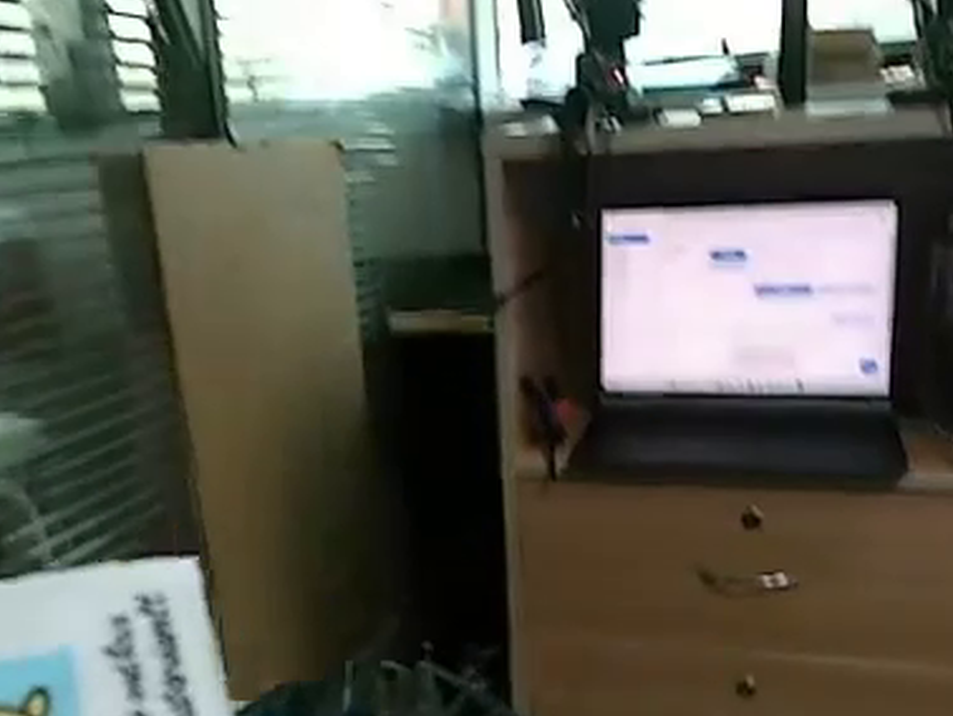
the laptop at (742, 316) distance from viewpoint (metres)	1.378
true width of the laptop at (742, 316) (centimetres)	34.2
